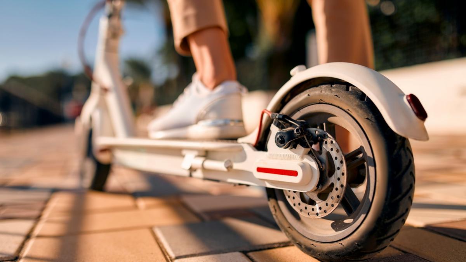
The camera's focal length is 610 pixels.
The rear fender seen at (367, 85) lies at roughly 0.781 m from the camera.
distance from the white sneaker seen at (203, 113) to pixel (383, 98) is roughly 0.379 m
From the lens, the perforated brake rotor is about 0.822 m away.
The white sneaker is at a depth of 1.056 m.
Relative to the camera, pixel (212, 33) sits at a depth of 1.090 m.
From the perforated brake rotor seen at (325, 184) to the rear fender seen at (367, 85) it is 0.145 m.
The camera is separated from pixel (264, 177) by 0.894 m.
